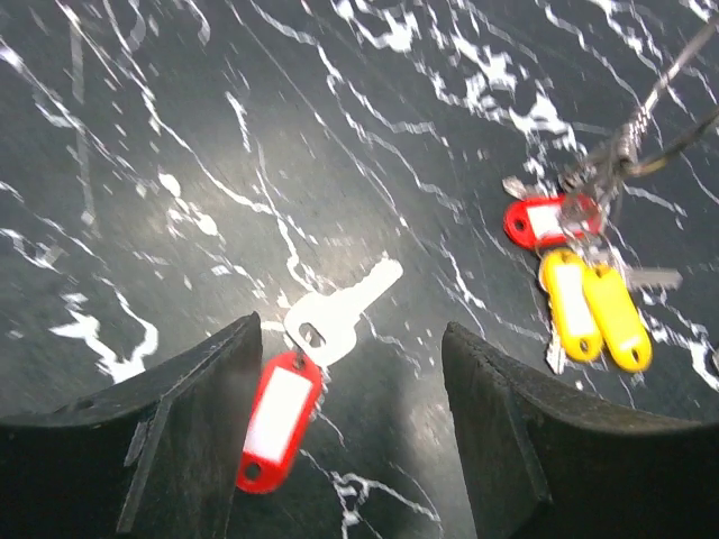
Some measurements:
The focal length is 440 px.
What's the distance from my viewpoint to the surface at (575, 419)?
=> 7 centimeters
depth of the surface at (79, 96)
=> 17 centimeters
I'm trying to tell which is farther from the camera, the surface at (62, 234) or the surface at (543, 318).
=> The surface at (543, 318)
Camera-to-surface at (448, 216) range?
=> 19 centimeters
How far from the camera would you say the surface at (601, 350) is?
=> 19 centimeters
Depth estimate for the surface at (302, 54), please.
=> 20 centimeters
